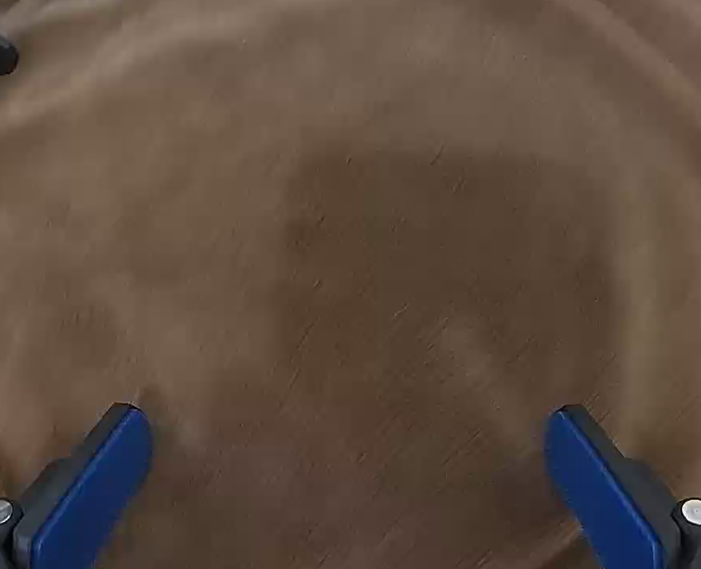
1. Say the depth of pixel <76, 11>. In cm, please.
18.9
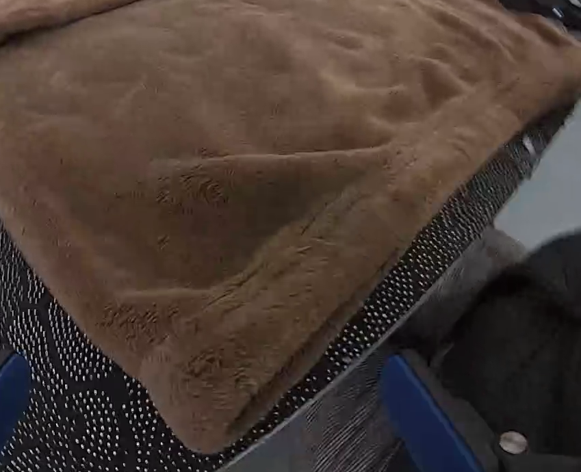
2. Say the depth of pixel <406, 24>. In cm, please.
28.9
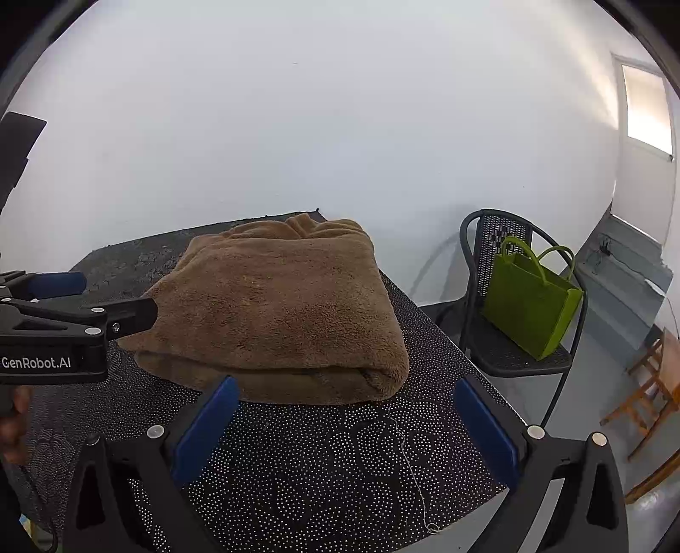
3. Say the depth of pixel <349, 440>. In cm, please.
18.2
